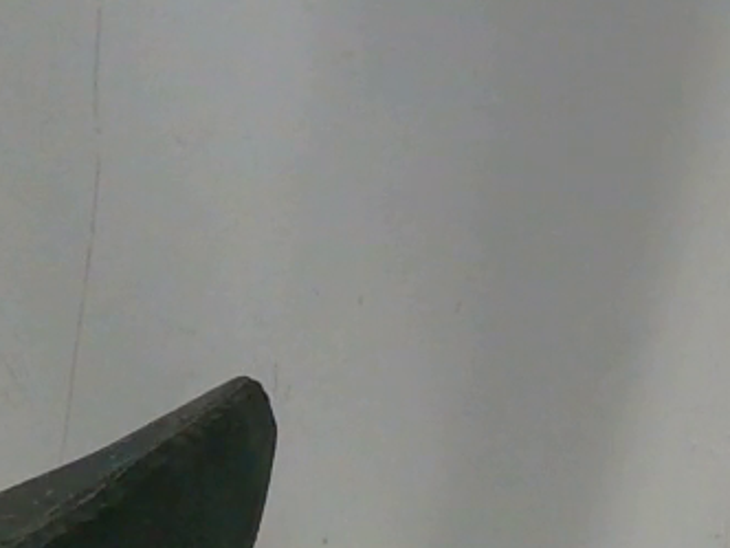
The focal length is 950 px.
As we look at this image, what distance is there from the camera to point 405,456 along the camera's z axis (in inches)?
12.05

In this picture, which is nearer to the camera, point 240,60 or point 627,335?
point 627,335

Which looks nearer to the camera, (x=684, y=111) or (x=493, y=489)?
(x=684, y=111)

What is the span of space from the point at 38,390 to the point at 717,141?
0.767 ft

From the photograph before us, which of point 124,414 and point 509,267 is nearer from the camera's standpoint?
point 509,267

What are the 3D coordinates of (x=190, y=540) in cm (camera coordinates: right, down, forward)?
(-2.1, 3.3, 12.2)

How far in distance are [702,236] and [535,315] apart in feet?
0.185

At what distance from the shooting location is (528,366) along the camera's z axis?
0.292m

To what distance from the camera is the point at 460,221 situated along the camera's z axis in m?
0.292

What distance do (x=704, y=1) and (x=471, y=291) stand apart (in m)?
0.111

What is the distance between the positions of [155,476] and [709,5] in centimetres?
21.8

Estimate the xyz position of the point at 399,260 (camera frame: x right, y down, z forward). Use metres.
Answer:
(0.012, -0.004, 0.298)

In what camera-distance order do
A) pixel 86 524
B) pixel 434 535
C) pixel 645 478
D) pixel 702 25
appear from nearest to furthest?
pixel 86 524, pixel 702 25, pixel 645 478, pixel 434 535

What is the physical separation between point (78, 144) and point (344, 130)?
8.7 centimetres

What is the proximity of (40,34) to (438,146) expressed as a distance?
13.1 cm

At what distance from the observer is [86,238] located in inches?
12.81

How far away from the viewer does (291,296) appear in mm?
309

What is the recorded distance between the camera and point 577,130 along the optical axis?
0.912 ft

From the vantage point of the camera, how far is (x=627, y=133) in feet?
0.899

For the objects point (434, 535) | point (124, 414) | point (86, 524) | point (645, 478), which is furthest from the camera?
point (124, 414)

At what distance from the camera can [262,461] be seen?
0.501 feet

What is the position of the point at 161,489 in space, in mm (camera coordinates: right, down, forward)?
(-23, 25, 115)

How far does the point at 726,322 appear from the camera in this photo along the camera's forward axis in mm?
273
